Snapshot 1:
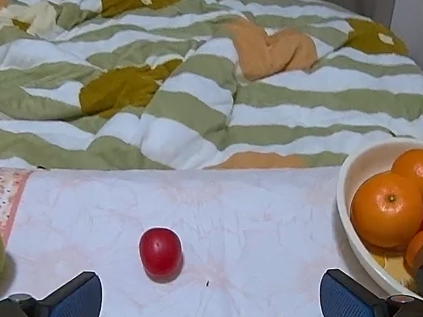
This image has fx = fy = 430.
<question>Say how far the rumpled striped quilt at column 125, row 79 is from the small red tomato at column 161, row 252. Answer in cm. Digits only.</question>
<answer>54.1</answer>
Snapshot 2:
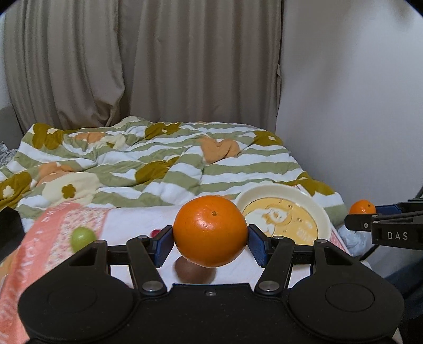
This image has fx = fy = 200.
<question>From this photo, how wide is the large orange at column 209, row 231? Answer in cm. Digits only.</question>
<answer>5.4</answer>
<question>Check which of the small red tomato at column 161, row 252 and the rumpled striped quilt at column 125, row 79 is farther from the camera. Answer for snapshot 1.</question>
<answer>rumpled striped quilt</answer>
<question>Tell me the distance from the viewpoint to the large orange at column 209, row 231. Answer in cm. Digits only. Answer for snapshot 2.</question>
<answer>12.9</answer>
